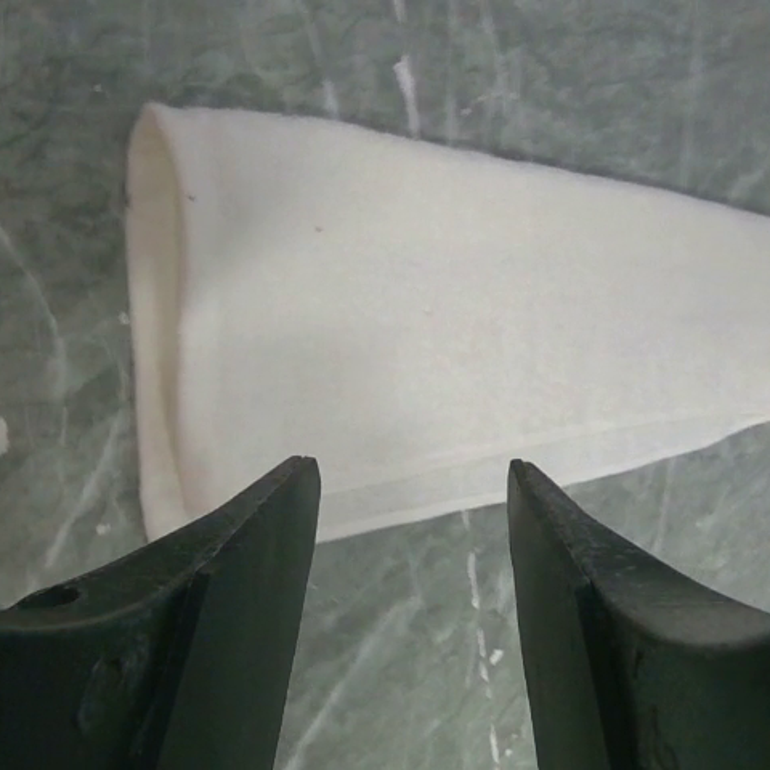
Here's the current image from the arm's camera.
What is the remaining forward travel for the fingers to reach the towel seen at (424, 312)? Give it in mm. Answer in JSON. Answer: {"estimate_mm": 140}
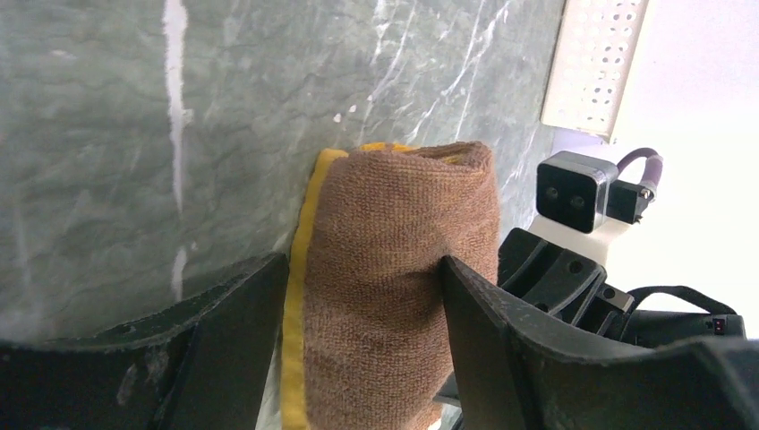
What is the remaining forward travel for the fingers to reach the white perforated basket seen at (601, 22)? Give it in mm. Answer in JSON. Answer: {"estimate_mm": 342}
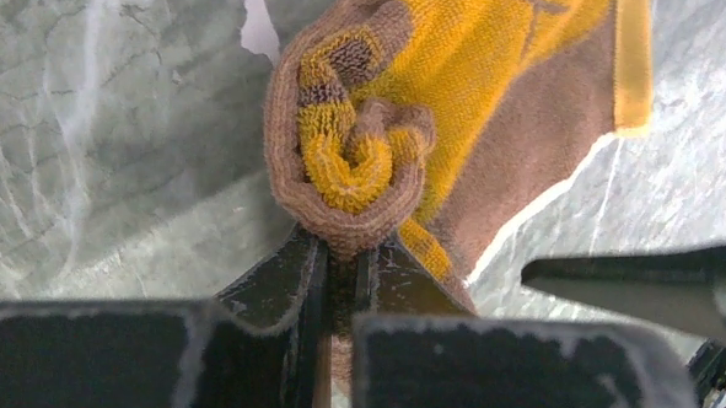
What is the remaining forward travel for the fingers to reach the towel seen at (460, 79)? Give it in mm. Answer in JSON. Answer: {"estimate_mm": 42}
